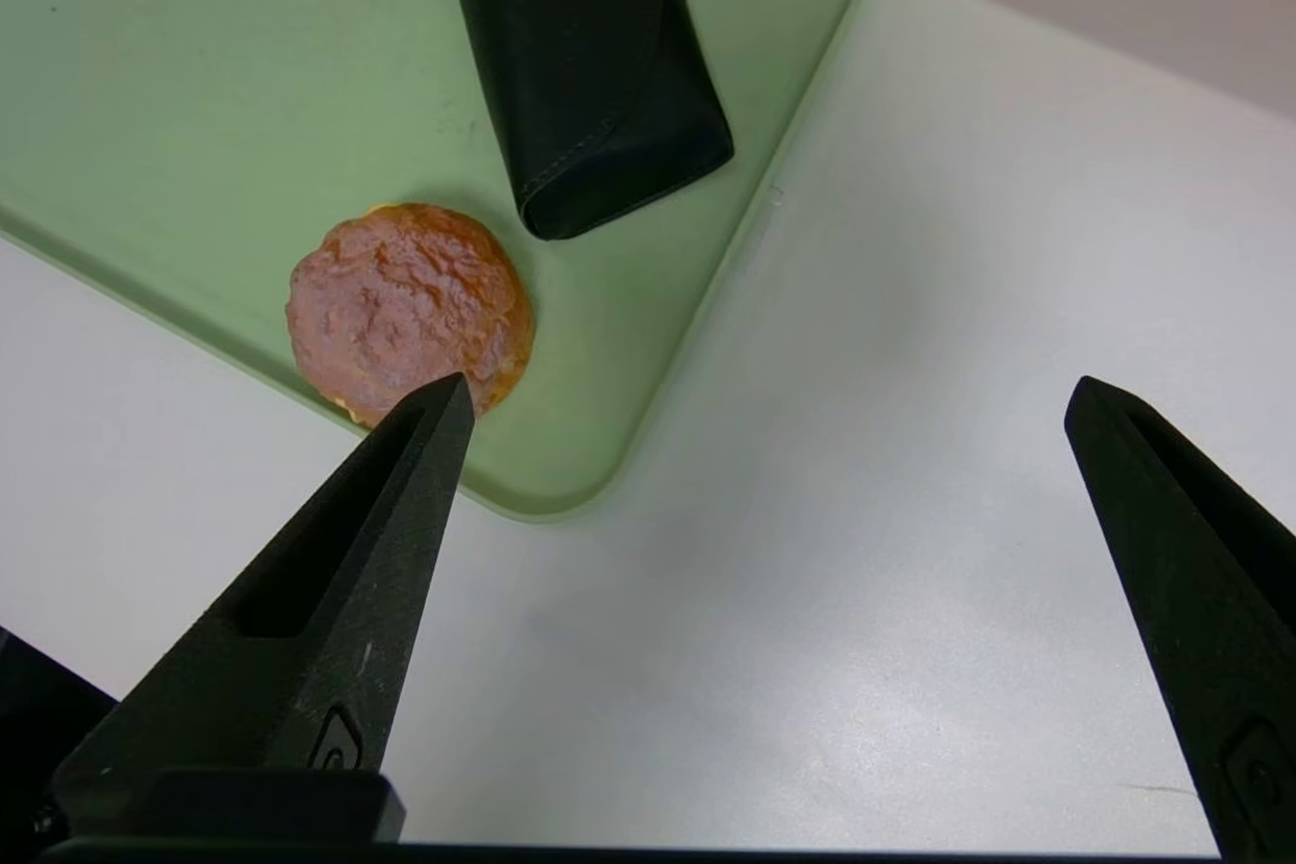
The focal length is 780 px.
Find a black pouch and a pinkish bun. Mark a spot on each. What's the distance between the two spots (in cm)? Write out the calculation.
Black pouch: at (593, 97), depth ~ 23.6 cm
Pinkish bun: at (406, 307), depth ~ 22.1 cm
Offset in the image plane ~ 8.4 cm
Depth offset = 23.6 - 22.1 = 1.5 cm
Straight-line distance = sqrt(offset in the image plane**2 + depth offset**2) = sqrt(8.4**2 + 1.5**2) = 8.5 cm
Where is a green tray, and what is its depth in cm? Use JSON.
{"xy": [165, 145], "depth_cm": 29.6}
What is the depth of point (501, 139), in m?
0.24
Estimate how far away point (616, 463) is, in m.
0.27
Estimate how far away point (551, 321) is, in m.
0.27
